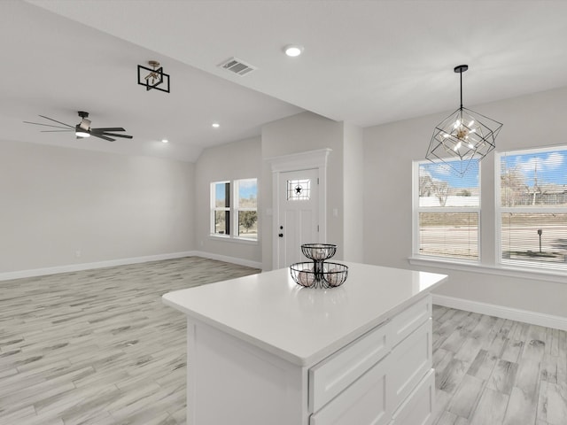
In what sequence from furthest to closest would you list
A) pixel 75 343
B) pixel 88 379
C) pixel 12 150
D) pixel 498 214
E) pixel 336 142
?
pixel 12 150, pixel 336 142, pixel 498 214, pixel 75 343, pixel 88 379

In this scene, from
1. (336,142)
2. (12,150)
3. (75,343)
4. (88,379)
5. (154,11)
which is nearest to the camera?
(154,11)

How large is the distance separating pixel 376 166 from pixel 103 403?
4.20 metres

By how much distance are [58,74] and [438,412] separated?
4735 millimetres

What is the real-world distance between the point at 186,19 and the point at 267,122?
3.35 m

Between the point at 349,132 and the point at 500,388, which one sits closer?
the point at 500,388

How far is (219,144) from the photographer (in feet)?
24.1

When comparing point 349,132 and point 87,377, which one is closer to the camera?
point 87,377

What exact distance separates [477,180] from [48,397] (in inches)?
188

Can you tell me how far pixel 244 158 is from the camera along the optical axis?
679 cm

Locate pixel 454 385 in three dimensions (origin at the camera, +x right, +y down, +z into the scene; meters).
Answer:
(1.28, 1.30, 2.25)

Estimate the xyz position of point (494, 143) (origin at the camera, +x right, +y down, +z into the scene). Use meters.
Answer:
(2.53, -0.82, 3.60)

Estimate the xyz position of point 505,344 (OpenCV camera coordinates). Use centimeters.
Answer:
(214, 127, 289)

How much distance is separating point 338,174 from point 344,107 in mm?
981

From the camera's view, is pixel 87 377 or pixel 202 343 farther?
pixel 87 377

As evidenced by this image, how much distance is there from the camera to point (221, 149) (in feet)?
24.1

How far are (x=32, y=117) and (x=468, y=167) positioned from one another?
677cm

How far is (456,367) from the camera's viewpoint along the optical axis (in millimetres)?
2502

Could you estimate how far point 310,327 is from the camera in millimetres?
1070

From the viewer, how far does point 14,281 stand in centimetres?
542

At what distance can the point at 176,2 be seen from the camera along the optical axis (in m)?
1.86

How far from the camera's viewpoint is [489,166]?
3691 millimetres

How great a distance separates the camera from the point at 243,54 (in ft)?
8.18
